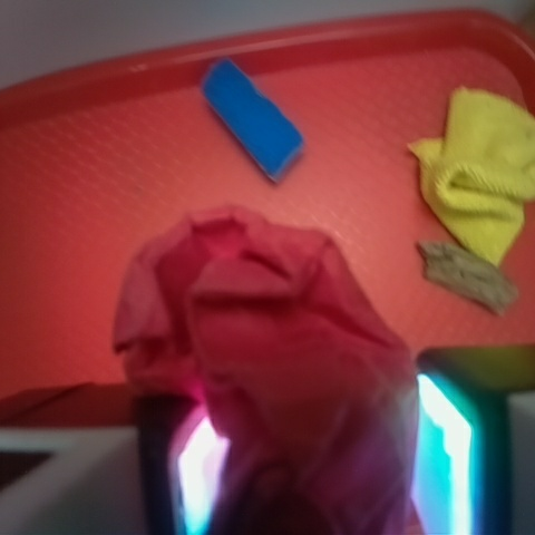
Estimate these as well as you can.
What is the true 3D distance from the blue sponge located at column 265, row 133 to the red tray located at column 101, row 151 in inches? ~4.0 in
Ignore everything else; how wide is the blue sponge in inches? ~1.1 in
